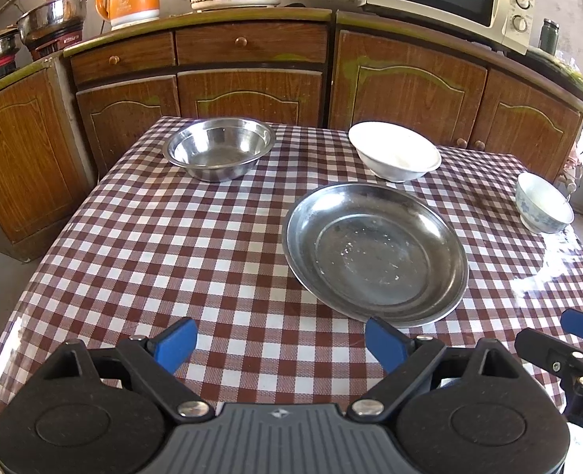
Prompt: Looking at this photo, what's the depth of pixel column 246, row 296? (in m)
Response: 0.285

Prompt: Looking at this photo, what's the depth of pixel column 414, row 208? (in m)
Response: 0.364

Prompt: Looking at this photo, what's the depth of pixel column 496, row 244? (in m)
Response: 0.360

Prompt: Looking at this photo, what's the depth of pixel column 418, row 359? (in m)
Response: 0.079

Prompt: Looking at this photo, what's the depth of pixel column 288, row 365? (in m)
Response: 0.236

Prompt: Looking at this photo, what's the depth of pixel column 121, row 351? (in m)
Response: 0.078

